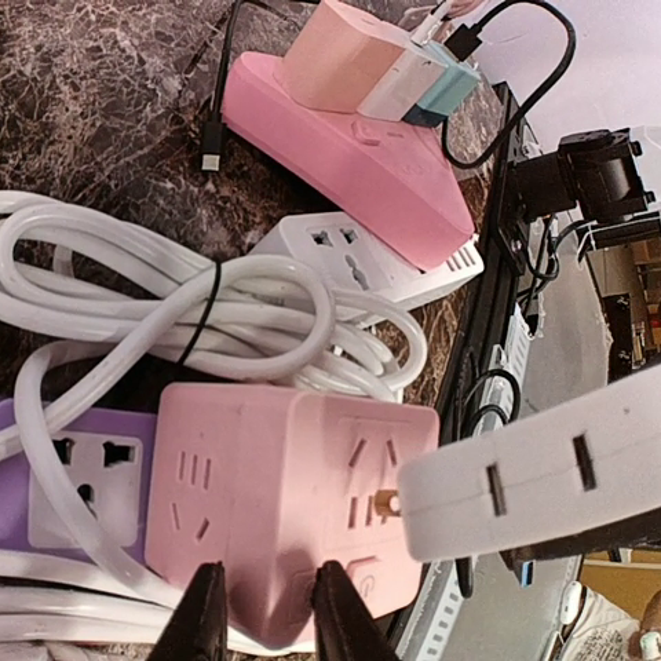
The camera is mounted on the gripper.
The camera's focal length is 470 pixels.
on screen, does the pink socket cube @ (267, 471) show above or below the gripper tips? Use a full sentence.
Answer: In the image, the pink socket cube @ (267, 471) is above the gripper tips.
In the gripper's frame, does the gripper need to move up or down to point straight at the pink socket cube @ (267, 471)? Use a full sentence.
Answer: To aim directly at the pink socket cube @ (267, 471), the end effector must shift, in its own frame, up.
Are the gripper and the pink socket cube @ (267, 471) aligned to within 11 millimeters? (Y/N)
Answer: N.
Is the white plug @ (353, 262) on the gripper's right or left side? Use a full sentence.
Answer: In this image, the white plug @ (353, 262) sits on the gripper's right.
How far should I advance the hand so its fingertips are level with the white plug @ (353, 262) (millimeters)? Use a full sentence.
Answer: The fingertips would come level with the white plug @ (353, 262) after a forward move of 131 millimeters.
